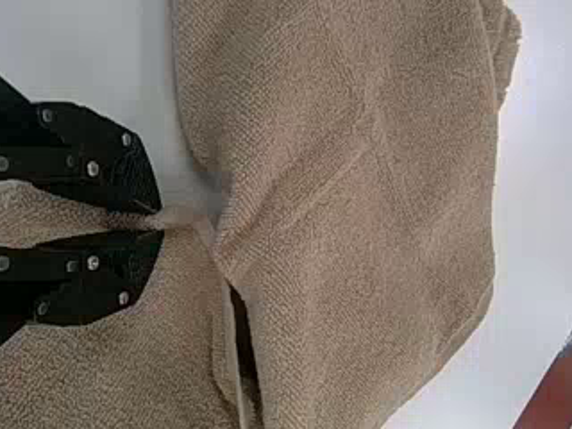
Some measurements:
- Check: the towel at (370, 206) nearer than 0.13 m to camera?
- Nope
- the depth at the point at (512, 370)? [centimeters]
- 37.3 cm
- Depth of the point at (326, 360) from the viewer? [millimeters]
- 205 mm
